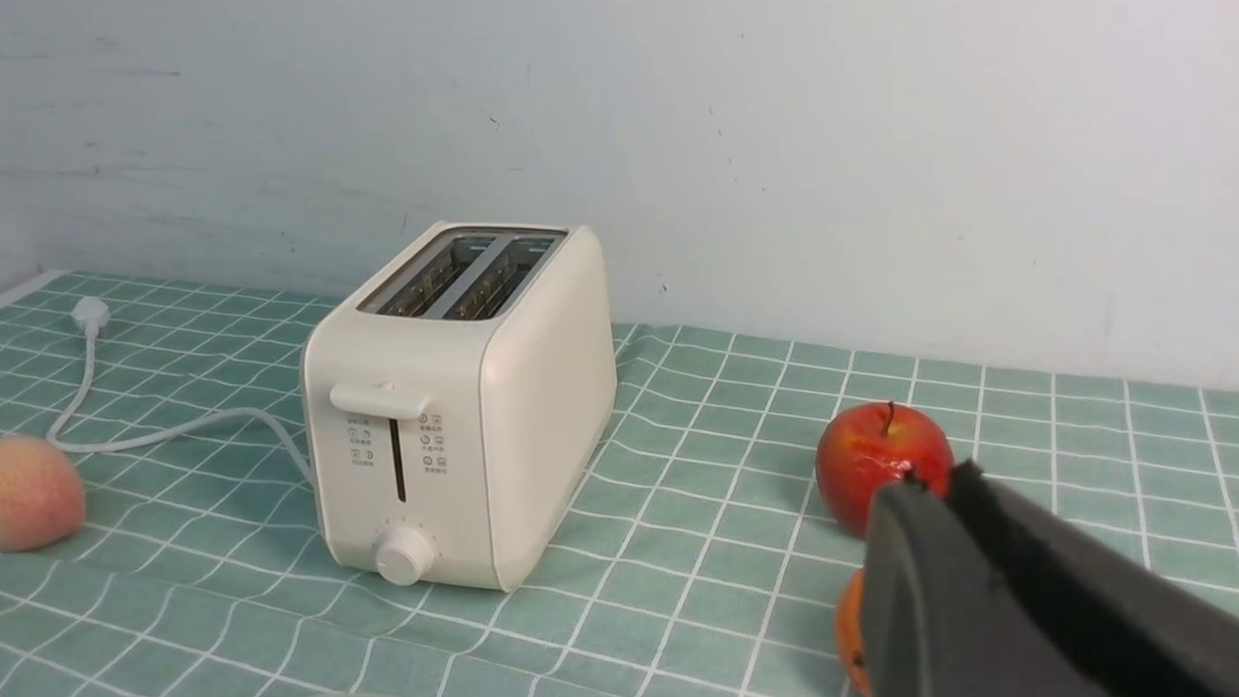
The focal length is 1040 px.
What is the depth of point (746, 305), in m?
0.913
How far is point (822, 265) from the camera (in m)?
0.869
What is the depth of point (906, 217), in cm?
82.4
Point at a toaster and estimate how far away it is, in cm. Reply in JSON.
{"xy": [456, 358], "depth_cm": 55.6}
